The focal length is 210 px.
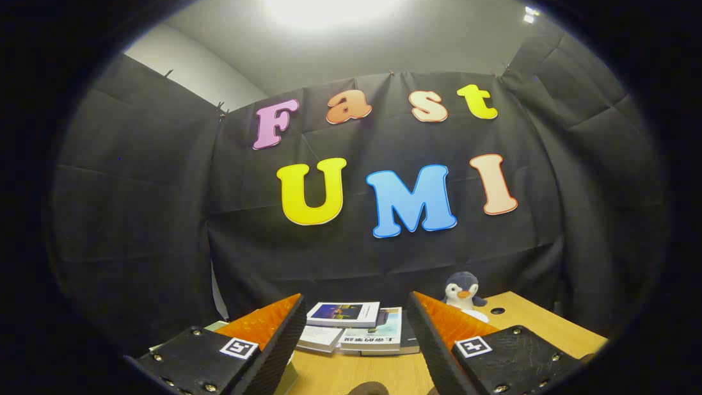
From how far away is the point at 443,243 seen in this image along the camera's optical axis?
2.516 ft

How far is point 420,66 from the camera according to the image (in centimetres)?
159.0

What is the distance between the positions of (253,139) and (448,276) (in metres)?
1.225

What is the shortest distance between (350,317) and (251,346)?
564 millimetres

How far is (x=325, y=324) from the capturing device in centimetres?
51.0

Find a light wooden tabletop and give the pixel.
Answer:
(340, 378)

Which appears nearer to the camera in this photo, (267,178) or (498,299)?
(498,299)

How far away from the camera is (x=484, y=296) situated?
2.112ft

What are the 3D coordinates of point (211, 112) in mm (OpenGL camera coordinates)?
(-874, 630, -1004)

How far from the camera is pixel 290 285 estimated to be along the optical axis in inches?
33.05

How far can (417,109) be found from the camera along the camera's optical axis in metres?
0.898

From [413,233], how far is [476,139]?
57.6 centimetres

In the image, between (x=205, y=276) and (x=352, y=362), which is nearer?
(x=352, y=362)

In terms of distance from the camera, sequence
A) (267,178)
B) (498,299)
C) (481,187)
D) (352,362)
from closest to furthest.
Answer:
(352,362) → (498,299) → (481,187) → (267,178)

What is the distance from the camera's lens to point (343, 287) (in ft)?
2.657

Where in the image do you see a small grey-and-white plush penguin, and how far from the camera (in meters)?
(462,290), 0.471 meters

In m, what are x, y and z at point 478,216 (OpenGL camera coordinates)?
(0.524, -0.077, -0.746)

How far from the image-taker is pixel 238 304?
0.854 meters

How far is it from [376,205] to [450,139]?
0.482 m
